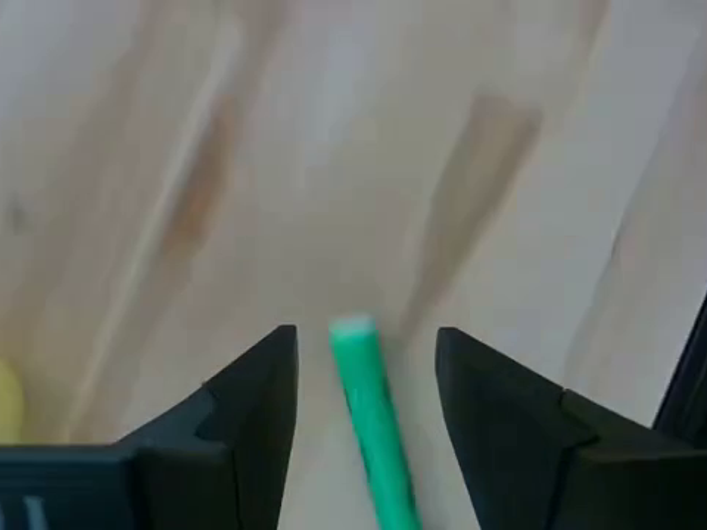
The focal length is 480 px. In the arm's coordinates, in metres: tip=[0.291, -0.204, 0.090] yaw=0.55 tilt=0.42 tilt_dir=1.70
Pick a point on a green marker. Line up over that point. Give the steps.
Green marker: pixel (355, 345)
Spot straight below the gripper: (320, 323)
Error right in the image: about 0.012 m
Error up in the image: about -0.007 m
Image right, in the arm's axes = (cos(yaw), sin(yaw)) = (cos(0.55), sin(0.55)) = (0.853, 0.523)
Image up, in the arm's axes = (-sin(yaw), cos(yaw)) = (-0.523, 0.853)
Move = error right * image right + error up * image up = 0.012 * (0.853, 0.523) + (-0.007) * (-0.523, 0.853) = (0.014, 0.000) m
Target = tip + move = (0.291, -0.204) + (0.014, 0.000) = (0.305, -0.204) m
Distance to move = sqrt(0.014^2 + 0.000^2) = 0.014 m
Already lined up (within 0.02 m)? 0.014 < 0.02, so yes
